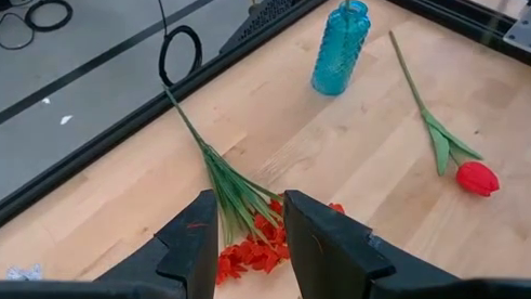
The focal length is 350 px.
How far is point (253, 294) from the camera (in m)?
0.377
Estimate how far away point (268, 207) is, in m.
0.398
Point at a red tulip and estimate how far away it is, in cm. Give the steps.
Location: (476, 178)
Edge pixels: (473, 192), (484, 165)
Apparent span = sqrt((484 - 473)**2 + (192 - 165)**2) = 29 px
Real span ~ 3.7 cm
Distance from the camera = focal length * real span / apparent span = 350 * 3.7 / 29 = 44.7 cm
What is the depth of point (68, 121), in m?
1.683
